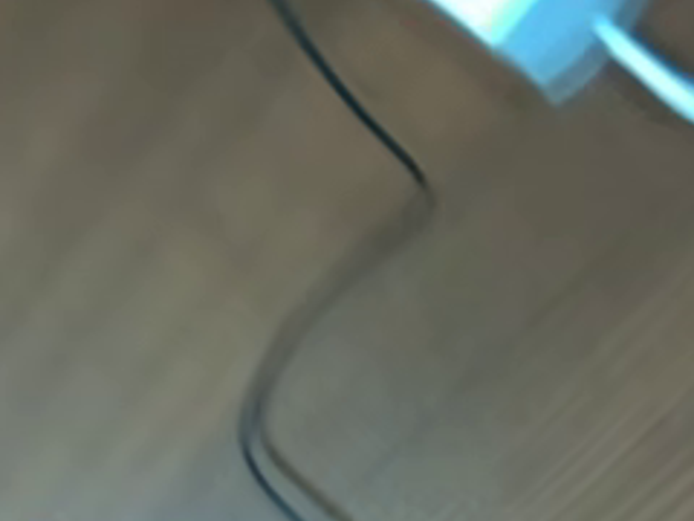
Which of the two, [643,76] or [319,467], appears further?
[319,467]

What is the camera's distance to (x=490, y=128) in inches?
17.31

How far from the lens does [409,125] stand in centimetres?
46.0

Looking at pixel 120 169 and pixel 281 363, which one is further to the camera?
pixel 120 169

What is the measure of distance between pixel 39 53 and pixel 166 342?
0.224m

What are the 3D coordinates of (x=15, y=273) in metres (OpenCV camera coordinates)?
(-0.206, 0.008, 0.573)

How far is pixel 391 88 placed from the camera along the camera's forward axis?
469 mm

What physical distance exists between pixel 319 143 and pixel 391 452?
16.1 cm

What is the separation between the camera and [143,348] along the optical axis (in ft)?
1.680

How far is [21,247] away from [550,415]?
0.347 meters

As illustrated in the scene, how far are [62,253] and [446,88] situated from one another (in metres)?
0.251

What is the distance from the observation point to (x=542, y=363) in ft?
1.326

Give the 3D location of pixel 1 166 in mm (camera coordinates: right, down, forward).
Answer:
(-223, -60, 600)

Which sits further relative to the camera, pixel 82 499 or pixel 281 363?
pixel 82 499

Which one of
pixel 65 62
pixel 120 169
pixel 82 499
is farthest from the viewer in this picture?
pixel 65 62

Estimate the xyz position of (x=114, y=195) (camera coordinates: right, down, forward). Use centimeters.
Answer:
(-13.6, -3.7, 54.6)

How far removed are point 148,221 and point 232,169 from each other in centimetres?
6.1

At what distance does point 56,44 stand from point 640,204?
1.240 feet

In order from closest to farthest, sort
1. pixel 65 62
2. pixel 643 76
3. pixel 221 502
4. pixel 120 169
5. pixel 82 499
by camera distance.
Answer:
pixel 643 76 < pixel 221 502 < pixel 82 499 < pixel 120 169 < pixel 65 62

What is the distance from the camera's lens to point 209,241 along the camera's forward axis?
1.658 feet

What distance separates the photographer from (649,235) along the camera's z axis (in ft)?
1.293

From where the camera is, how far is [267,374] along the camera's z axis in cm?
46.9

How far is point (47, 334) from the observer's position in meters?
0.551
